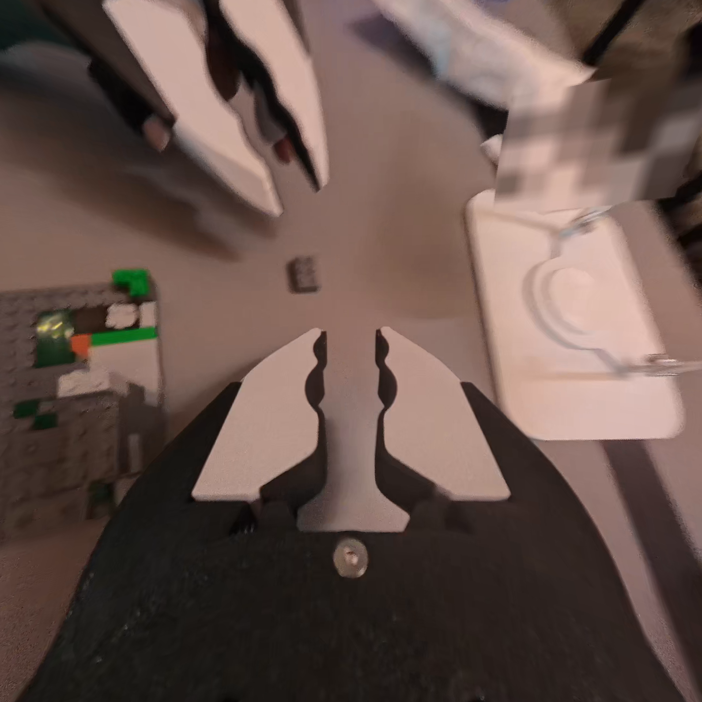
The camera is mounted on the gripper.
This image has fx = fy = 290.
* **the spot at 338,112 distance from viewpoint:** 27.6 centimetres.
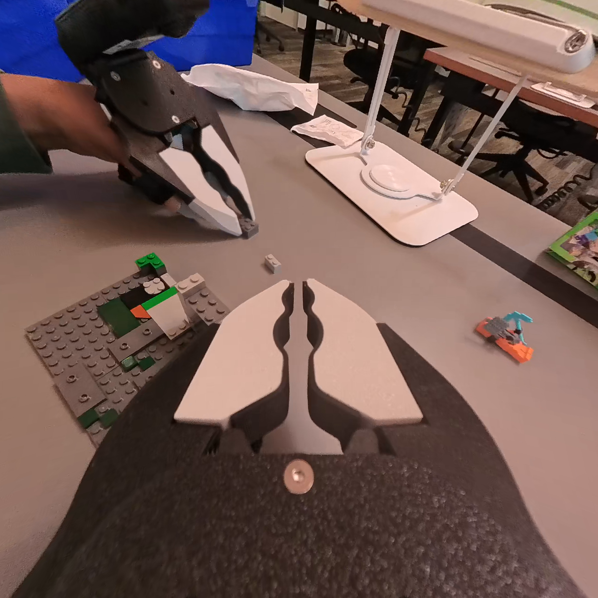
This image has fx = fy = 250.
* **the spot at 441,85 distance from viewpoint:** 315.9 centimetres.
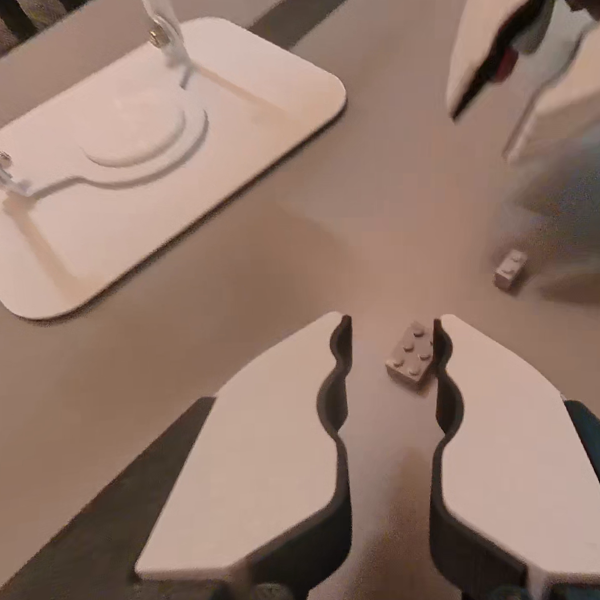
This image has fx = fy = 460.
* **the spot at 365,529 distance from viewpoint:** 16.0 centimetres.
